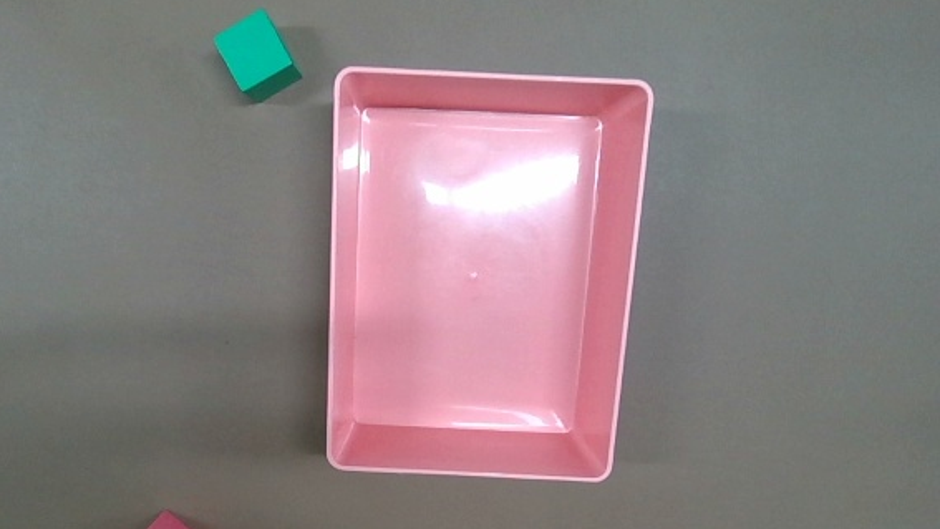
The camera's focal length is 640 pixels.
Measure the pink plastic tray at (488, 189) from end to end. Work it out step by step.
Real span: about 32.2 cm
Opposite edges: (476, 473), (494, 76)
Apparent span = sqrt((494 - 476)^2 + (473 - 76)^2) = 397 px
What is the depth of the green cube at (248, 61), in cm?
52.3
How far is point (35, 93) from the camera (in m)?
0.576
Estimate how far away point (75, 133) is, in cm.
58.4
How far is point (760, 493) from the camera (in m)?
0.645
